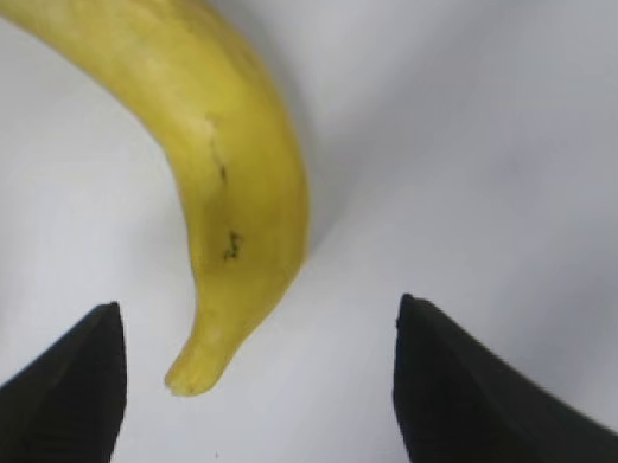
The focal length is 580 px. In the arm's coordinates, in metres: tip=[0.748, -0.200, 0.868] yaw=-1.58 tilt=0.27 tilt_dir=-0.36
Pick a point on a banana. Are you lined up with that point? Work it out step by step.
Banana: pixel (123, 17)
Where the gripper would land: (245, 294)
Gap right in the image ≈ -0.029 m
Gap up in the image ≈ 0.069 m
Image right, in the arm's axes = (cos(yaw), sin(yaw)) = (cos(-1.58), sin(-1.58)) = (-0.009, -1.000)
Image up, in the arm's axes = (-sin(yaw), cos(yaw)) = (1.000, -0.009)
Move = gap right × image right + gap up × image up = -0.029 × (-0.009, -1.000) + 0.069 × (1.000, -0.009) = (0.069, 0.028) m
Goal = tip + move = (0.748, -0.200) + (0.069, 0.028) = (0.817, -0.172) m
Distance to move = √(0.069² + 0.028²) = 0.074 m
Lined up (within 0.02 m)? 0.074 ≥ 0.02, so no
